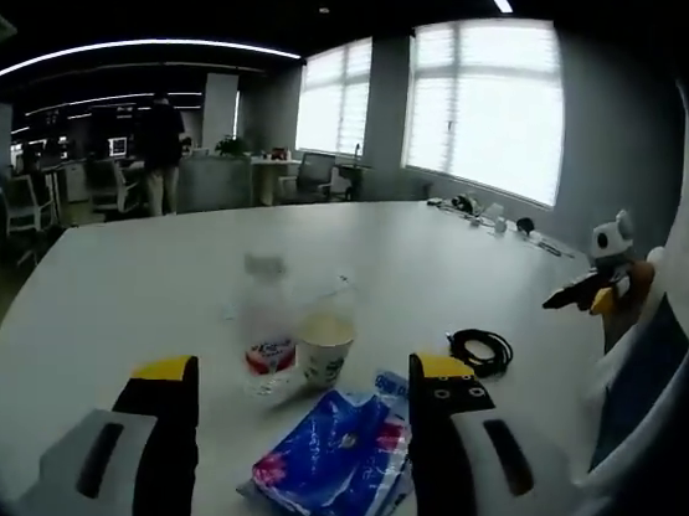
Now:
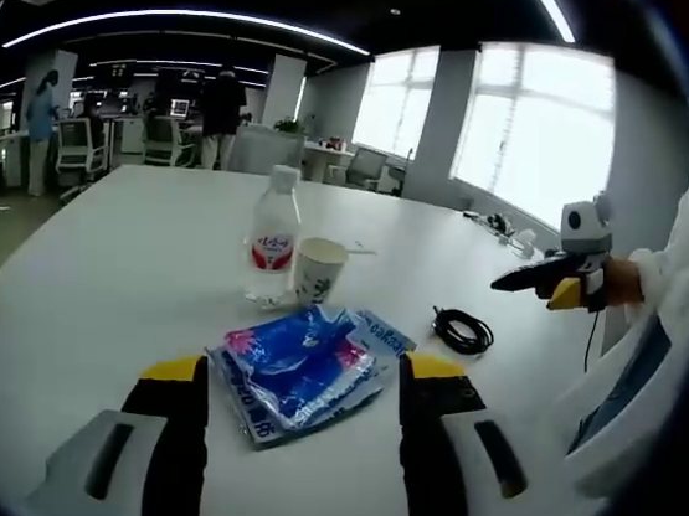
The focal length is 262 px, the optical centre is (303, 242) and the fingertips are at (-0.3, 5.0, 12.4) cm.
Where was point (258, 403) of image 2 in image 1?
out of view
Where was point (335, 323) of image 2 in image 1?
[367, 407]
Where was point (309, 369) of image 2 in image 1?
[358, 474]
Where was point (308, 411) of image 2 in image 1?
out of view
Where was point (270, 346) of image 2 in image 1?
[307, 463]
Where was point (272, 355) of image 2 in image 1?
[316, 475]
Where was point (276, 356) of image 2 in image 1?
[321, 475]
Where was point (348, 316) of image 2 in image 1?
[378, 397]
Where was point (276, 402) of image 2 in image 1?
out of view
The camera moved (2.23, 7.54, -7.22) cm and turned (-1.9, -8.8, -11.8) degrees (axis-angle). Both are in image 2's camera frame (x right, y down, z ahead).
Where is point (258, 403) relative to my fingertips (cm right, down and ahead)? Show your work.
Same point in image 1: out of view, so can't triangulate
Depth ≈ 18.8 cm
Right of the camera ≈ -3.8 cm
Down from the camera ≈ 13.5 cm
From the fingertips = (right, down, depth) − fingertips = (-3.8, 13.5, 18.8) − (-0.3, 5.0, 12.4) = (-3.5, 8.5, 6.4) cm
Between the fingers? no
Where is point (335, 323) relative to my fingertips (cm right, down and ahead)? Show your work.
Same point in image 1: (367, 407)
Lens distortion: too large to triangulate
Depth ≈ 26.0 cm
Right of the camera ≈ 3.3 cm
Down from the camera ≈ 8.3 cm
From the fingertips = (right, down, depth) − fingertips = (3.3, 8.3, 26.0) − (-0.3, 5.0, 12.4) = (3.6, 3.3, 13.6) cm
Between the fingers? no
